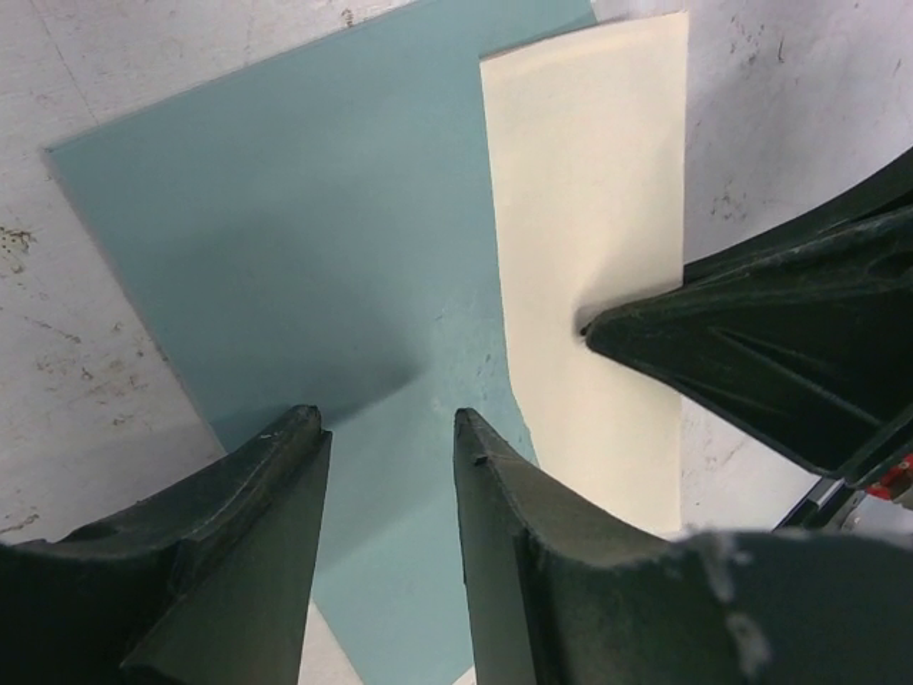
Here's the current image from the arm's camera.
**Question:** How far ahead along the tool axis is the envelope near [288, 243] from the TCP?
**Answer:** 2.1 cm

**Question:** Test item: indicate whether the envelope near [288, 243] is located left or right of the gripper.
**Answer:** Left

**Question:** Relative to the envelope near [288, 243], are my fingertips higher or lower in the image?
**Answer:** Lower

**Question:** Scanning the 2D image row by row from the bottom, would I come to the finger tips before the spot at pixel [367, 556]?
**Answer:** No

